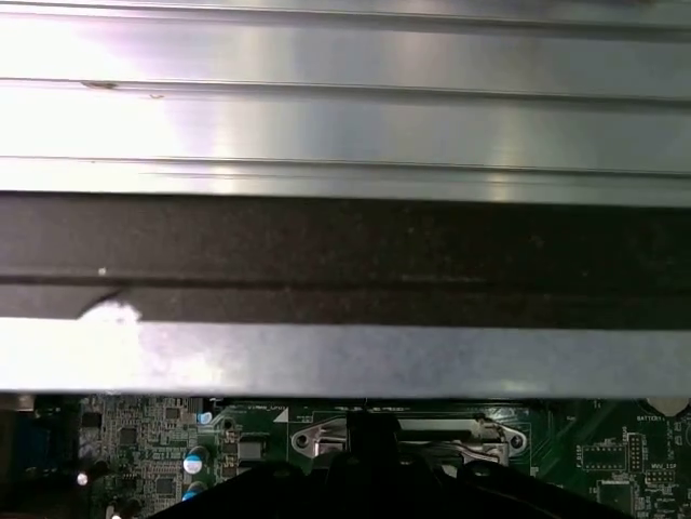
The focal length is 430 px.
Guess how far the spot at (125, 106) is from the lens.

I'd estimate 22.0 cm.

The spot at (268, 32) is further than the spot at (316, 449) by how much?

It's 3.9 cm deeper.

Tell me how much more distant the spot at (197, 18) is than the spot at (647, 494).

Around 2.9 cm deeper.

